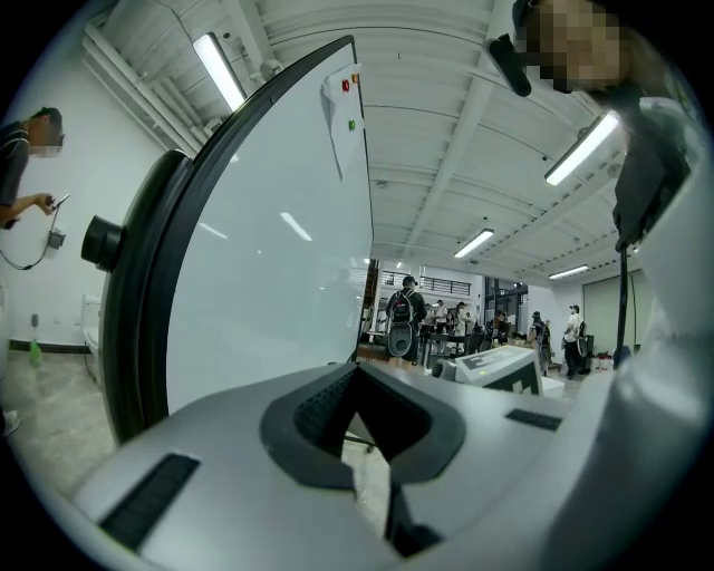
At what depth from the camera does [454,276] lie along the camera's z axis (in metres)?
3.30

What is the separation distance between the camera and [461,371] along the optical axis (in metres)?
0.14

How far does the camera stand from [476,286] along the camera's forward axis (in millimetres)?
3226

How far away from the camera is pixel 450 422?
0.143 feet

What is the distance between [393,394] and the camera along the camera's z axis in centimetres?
6.9

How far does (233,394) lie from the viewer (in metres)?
0.06
